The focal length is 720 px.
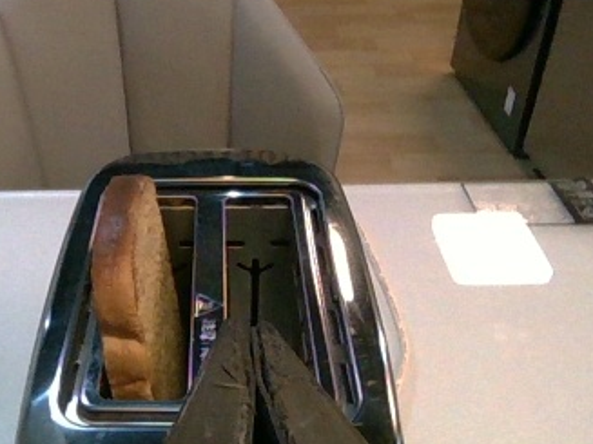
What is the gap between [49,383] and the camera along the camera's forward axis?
290 millimetres

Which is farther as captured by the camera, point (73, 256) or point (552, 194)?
point (552, 194)

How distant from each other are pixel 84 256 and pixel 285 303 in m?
0.134

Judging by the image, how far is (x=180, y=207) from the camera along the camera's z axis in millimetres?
401

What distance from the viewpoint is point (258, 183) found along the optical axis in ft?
1.350

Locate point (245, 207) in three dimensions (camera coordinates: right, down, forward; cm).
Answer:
(-2.9, -0.8, 40.6)

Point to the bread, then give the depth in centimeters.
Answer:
(138,287), 30.1 centimeters

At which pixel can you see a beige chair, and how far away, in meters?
[135, 49], 0.894 meters

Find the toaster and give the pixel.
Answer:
[205, 334]

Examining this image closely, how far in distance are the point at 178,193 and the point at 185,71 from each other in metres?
0.540

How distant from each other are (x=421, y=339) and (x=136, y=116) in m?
0.498

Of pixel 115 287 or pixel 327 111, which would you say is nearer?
pixel 115 287

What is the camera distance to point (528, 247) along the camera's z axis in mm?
705

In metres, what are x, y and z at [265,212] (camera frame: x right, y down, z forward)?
(-0.018, -0.005, 0.408)

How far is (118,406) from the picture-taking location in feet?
0.930

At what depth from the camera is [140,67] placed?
2.955ft

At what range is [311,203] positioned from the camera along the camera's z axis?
40.7 centimetres

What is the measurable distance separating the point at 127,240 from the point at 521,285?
447 millimetres

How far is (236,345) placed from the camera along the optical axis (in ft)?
0.302

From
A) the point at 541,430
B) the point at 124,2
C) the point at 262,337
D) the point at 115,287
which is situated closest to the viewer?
the point at 262,337
